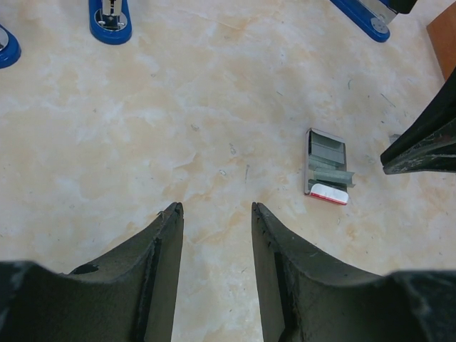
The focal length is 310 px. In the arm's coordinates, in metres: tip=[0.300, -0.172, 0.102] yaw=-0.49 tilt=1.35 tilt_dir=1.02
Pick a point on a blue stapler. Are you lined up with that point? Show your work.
Blue stapler: at (370, 21)
Where the gripper would land, going straight down: (183, 251)
Gap right in the image ≈ 0.235 m
Gap up in the image ≈ 0.320 m
Image right, in the arm's axes = (cos(yaw), sin(yaw)) = (cos(-0.49), sin(-0.49)) = (0.882, -0.471)
Image up, in the arm's axes = (-sin(yaw), cos(yaw)) = (0.471, 0.882)
Move = gap right × image right + gap up × image up = 0.235 × (0.882, -0.471) + 0.320 × (0.471, 0.882) = (0.358, 0.172) m
Target = tip + move = (0.300, -0.172) + (0.358, 0.172) = (0.658, 0.000) m
Distance to move = √(0.358² + 0.172²) = 0.397 m
Lined up (within 0.02 m)? 0.397 ≥ 0.02, so no
